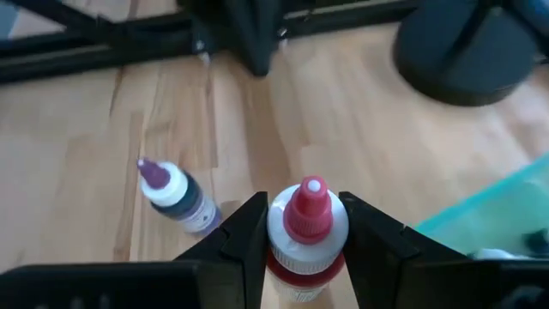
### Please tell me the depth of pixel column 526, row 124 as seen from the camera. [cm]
roughly 29.3 cm

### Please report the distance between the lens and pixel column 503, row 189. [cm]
roughly 26.2 cm

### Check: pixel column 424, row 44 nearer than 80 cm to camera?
yes

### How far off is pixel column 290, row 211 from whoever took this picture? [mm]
roughly 83 mm

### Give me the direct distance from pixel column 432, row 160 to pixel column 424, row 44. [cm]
roughly 14.3 cm

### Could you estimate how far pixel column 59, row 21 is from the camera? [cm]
roughly 31.4 cm

